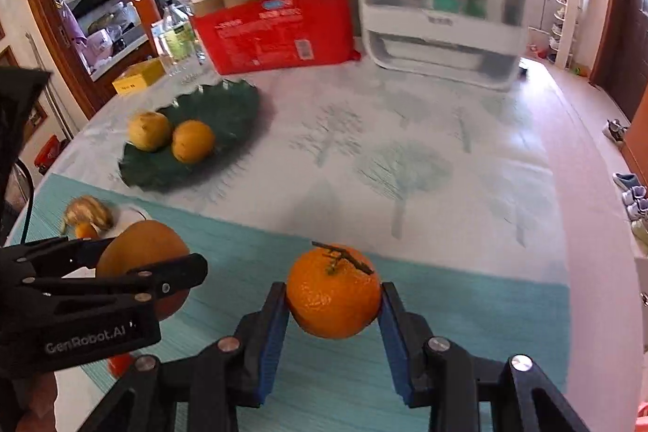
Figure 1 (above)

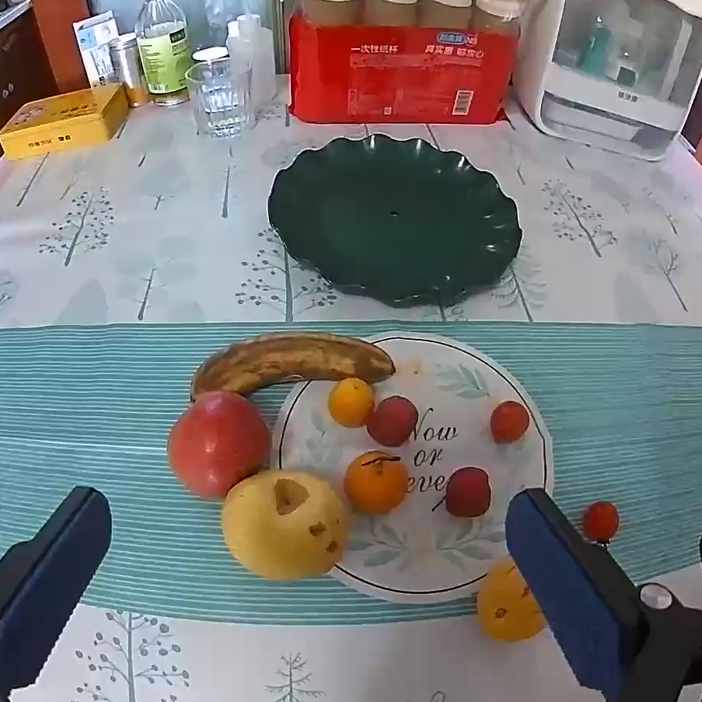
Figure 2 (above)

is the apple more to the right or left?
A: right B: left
B
